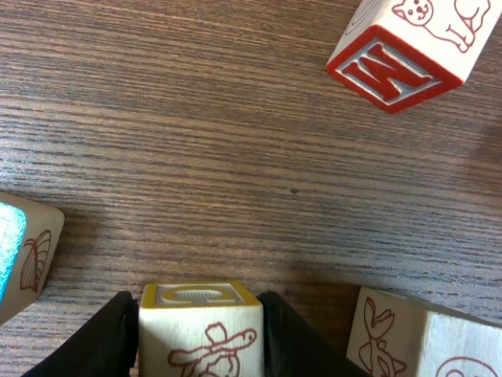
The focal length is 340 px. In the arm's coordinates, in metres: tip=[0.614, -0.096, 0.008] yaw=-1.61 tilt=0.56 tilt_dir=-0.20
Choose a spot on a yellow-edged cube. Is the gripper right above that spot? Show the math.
Yellow-edged cube: pixel (201, 340)
Where the gripper would land: (198, 309)
Error right in the image ≈ -0.002 m
Error up in the image ≈ -0.002 m
Image right, in the arm's axes = (cos(yaw), sin(yaw)) = (cos(-1.61), sin(-1.61)) = (-0.039, -0.999)
Image up, in the arm's axes = (-sin(yaw), cos(yaw)) = (0.999, -0.039)
Move = error right × image right + error up × image up = -0.002 × (-0.039, -0.999) + (-0.002) × (0.999, -0.039) = (-0.002, 0.002) m
Target = tip + move = (0.614, -0.096) + (-0.002, 0.002) = (0.612, -0.094) m
Distance to move = √((-0.002)² + 0.002²) = 0.003 m
Lined up (within 0.02 m)? 0.003 < 0.02, so yes
